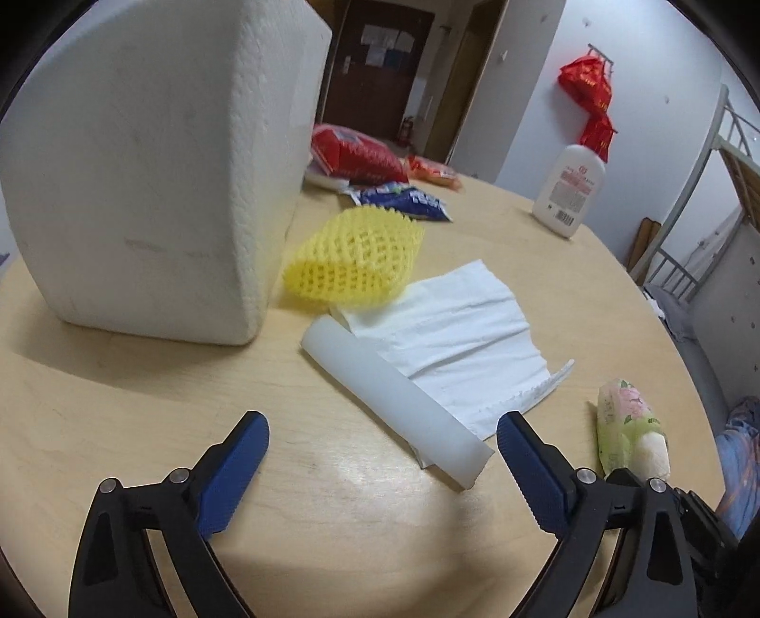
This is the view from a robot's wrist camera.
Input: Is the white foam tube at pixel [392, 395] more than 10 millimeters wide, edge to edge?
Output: Yes
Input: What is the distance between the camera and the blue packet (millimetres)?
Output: The estimated depth of the blue packet from the camera is 257 millimeters.
